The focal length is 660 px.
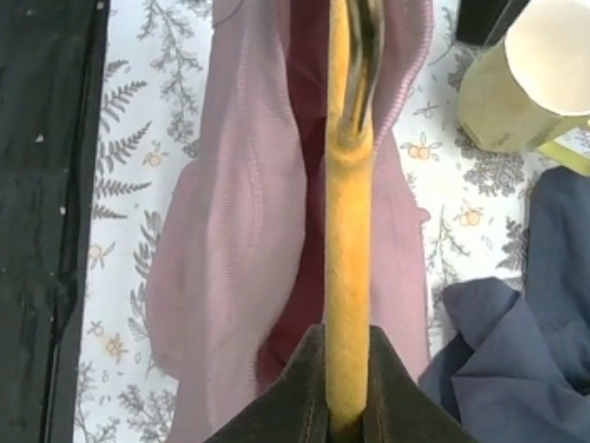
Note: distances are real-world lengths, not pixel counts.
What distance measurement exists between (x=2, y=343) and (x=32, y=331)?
19 mm

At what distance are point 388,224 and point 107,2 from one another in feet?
0.832

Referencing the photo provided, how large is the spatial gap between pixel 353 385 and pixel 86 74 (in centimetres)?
42.5

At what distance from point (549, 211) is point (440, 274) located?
9.4 centimetres

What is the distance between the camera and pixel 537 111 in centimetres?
39.0

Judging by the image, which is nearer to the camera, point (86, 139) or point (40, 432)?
point (40, 432)

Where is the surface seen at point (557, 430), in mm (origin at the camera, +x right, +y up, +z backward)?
(153, -122, -364)

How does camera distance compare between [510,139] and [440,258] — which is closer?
[510,139]

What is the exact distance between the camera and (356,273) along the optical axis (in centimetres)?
9.4

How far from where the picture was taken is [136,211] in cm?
45.5

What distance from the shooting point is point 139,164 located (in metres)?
0.461

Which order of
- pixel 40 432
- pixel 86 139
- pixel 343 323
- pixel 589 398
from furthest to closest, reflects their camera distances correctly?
pixel 86 139 > pixel 40 432 > pixel 589 398 > pixel 343 323

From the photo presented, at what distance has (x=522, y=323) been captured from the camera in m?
0.401

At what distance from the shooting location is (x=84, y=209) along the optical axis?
0.454 metres

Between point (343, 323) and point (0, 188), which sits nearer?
point (343, 323)

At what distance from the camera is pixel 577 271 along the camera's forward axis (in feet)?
1.519

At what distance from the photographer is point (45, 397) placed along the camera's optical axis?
0.427m

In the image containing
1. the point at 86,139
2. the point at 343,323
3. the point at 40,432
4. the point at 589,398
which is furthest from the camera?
the point at 86,139

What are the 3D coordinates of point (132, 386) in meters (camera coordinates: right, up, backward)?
(-0.104, -0.108, -0.431)

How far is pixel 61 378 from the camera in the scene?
0.430 meters

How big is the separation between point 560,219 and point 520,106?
0.113m

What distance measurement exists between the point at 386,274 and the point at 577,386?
0.491 feet

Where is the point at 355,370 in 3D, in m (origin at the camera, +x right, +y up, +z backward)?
(0.009, -0.022, -0.096)
